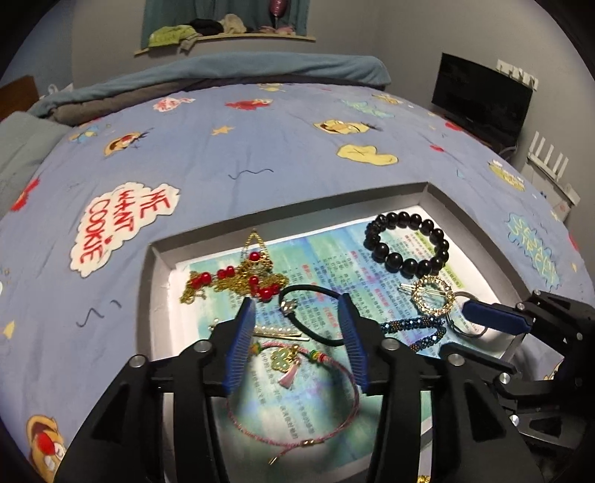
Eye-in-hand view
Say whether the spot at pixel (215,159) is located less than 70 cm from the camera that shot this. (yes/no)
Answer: Yes.
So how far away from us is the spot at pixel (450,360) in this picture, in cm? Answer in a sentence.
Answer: The spot at pixel (450,360) is at a depth of 6.2 cm.
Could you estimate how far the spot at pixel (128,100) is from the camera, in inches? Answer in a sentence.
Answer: From where the picture was taken, the spot at pixel (128,100) is about 22.8 in away.
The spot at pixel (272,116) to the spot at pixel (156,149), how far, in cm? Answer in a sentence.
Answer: The Euclidean distance from the spot at pixel (272,116) to the spot at pixel (156,149) measures 25.9 cm.
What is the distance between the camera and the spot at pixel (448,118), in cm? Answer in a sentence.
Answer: The distance between the lens and the spot at pixel (448,118) is 115.8 cm.
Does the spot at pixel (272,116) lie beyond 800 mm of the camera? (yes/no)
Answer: No.
